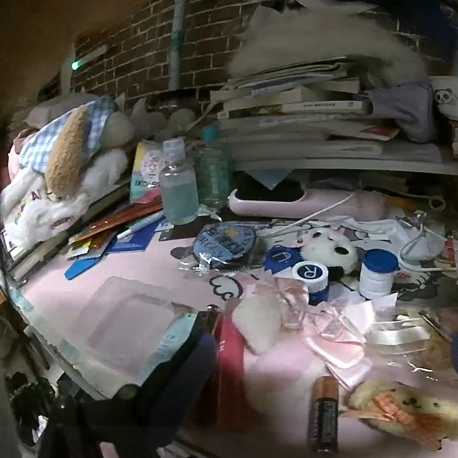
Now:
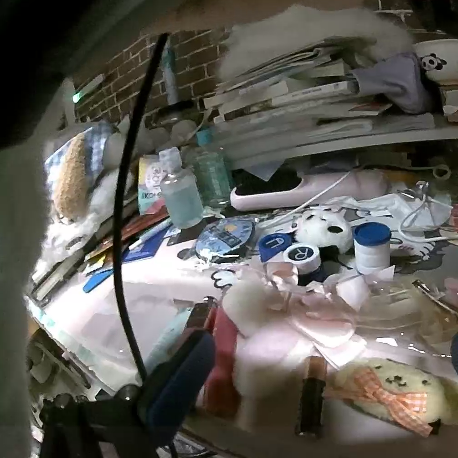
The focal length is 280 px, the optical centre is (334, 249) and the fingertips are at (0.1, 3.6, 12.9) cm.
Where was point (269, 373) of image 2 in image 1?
[283, 391]
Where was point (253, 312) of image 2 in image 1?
[268, 329]
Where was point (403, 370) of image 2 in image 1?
[416, 393]
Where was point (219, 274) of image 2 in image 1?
[219, 280]
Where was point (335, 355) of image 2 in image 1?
[346, 376]
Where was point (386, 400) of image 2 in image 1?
[405, 421]
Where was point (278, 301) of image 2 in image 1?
[293, 319]
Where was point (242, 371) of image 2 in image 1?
[253, 386]
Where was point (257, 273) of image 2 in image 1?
[271, 289]
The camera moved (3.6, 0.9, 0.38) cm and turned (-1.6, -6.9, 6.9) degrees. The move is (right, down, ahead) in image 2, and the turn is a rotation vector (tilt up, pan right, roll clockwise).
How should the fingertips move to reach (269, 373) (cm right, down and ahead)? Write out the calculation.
In image 1: (283, 391)
Lens distortion: significant, but it mostly cancels in the depth
Corrected for the turn = (283, 391) rotated by (1.6, 6.9, -6.9) degrees = (334, 383)
Parallax in x = 334 - 269 = 65 px
Pixels from centre = 334 - 334 = 0 px
Depth = (focal length * move right - pixels from centre * move ahead) / parallax = (280 * 3.6 - 0 * 0.38) / 65 = (1008 - 0) / 65 = 1008 / 65 = 15.5 cm
Right of the camera: about -4.0 cm
Down from the camera: about 7.5 cm
From the fingertips = (right, down, depth) - fingertips = (-4.0, 7.5, 15.5) - (0.1, 3.6, 12.9) = (-4.1, 3.9, 2.6) cm
Between the fingers? no
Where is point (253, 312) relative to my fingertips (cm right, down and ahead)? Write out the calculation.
In image 1: (268, 329)
Lens distortion: small
Corrected for the turn = (268, 329) rotated by (1.6, 6.9, -6.9) degrees = (312, 324)
Parallax in x = 312 - 253 = 59 px
Pixels from centre = 312 - 334 = -22 px
Depth = (focal length * move right - pixels from centre * move ahead) / parallax = (280 * 3.6 - (-22) * 0.38) / 59 = (1008 - (-8.36)) / 59 = 1016.36 / 59 = 17.2 cm
Right of the camera: about -5.3 cm
Down from the camera: about 4.1 cm
From the fingertips = (right, down, depth) - fingertips = (-5.3, 4.1, 17.2) - (0.1, 3.6, 12.9) = (-5.4, 0.5, 4.3) cm
Between the fingers? no
